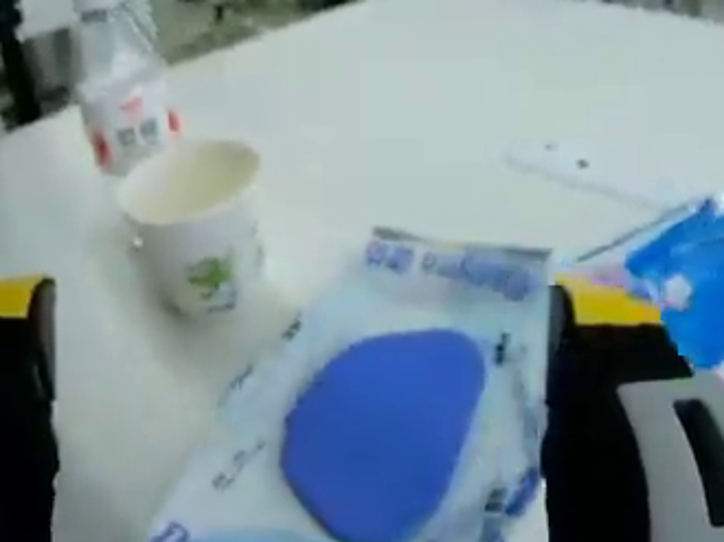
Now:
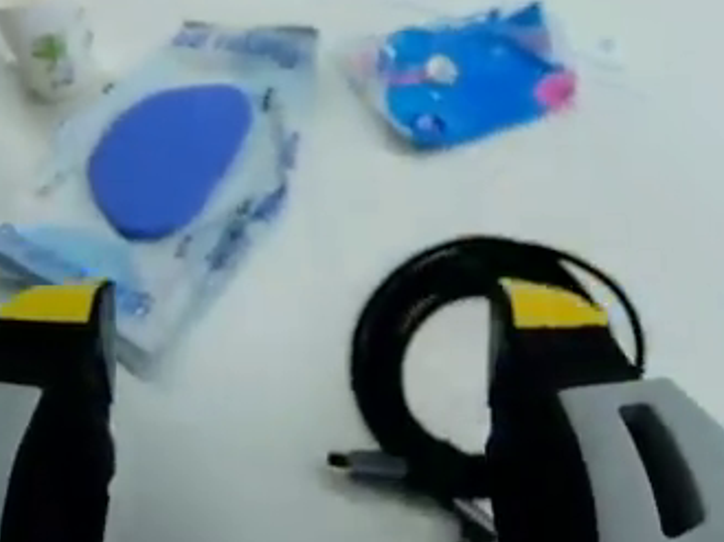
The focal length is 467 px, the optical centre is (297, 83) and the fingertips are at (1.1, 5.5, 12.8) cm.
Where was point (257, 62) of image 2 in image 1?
[477, 293]
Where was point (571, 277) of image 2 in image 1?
out of view
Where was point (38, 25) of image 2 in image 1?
[199, 245]
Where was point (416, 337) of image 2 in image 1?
out of view
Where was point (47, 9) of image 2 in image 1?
[211, 226]
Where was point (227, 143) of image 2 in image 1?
[460, 411]
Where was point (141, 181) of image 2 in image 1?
[360, 469]
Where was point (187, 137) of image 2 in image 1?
[409, 404]
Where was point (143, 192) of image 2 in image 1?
[364, 484]
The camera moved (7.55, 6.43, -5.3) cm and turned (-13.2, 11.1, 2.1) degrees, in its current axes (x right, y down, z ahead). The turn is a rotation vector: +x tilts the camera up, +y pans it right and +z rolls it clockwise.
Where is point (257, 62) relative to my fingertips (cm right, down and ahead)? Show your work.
Same point in image 1: (477, 293)
Lens distortion: too large to triangulate
Estimated depth ~ 28.9 cm
Right of the camera = (x - centre x) * depth / focal length = (257 - 297) * 28.9 / 467 = -2.5 cm
Down from the camera = (y - centre y) * depth / focal length = (62 - 83) * 28.9 / 467 = -1.3 cm
Offset = (right, down, depth) - fingertips = (-2.5, -1.3, 28.9) - (1.1, 5.5, 12.8) = (-3.6, -6.8, 16.1) cm
Would the fingertips close on that exact spot? no
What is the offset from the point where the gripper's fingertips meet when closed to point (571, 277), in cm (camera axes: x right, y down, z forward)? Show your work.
Same point in image 1: out of view, so can't triangulate
Estimated depth ~ 16.2 cm
Right of the camera ~ 11.7 cm
Down from the camera ~ 8.3 cm
Offset = (right, down, depth) - fingertips = (11.7, 8.3, 16.2) - (1.1, 5.5, 12.8) = (10.6, 2.8, 3.4) cm
Would the fingertips close on that exact spot? no
